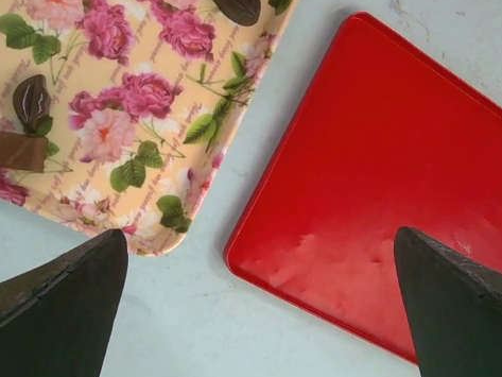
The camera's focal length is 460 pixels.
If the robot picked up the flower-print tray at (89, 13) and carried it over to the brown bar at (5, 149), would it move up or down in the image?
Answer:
down
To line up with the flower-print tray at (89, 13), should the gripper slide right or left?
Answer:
left
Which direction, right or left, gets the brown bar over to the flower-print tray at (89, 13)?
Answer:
right
